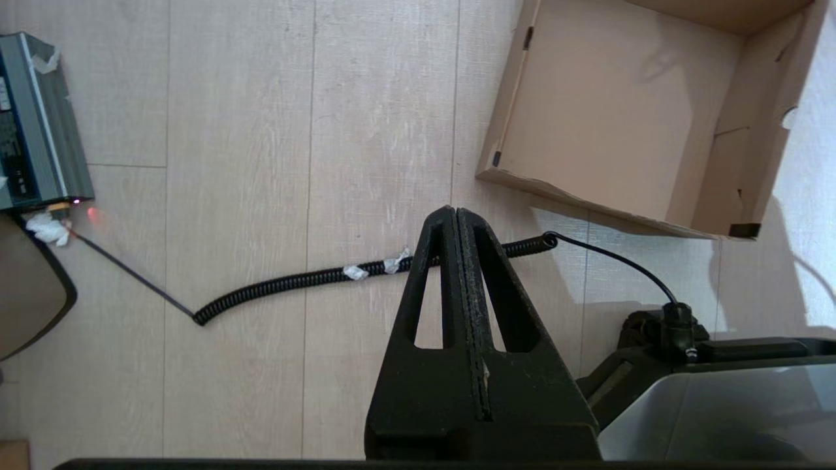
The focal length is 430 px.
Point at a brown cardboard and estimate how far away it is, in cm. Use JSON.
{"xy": [645, 98], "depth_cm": 61.1}
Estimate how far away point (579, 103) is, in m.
0.610
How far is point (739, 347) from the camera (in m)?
0.380
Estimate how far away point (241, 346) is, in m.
0.615
